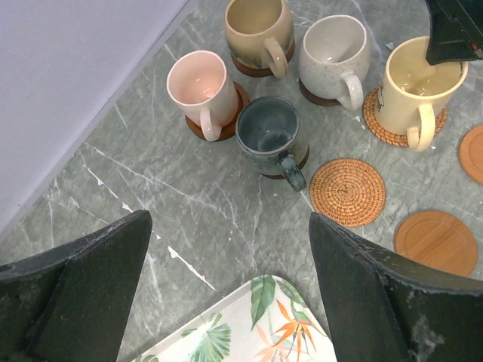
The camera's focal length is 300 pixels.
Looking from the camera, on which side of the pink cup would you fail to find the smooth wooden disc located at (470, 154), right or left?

Left.

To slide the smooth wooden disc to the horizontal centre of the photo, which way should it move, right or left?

Left.

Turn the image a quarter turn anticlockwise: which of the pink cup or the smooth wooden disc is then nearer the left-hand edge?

The pink cup.

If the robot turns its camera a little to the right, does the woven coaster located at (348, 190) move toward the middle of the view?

Yes.

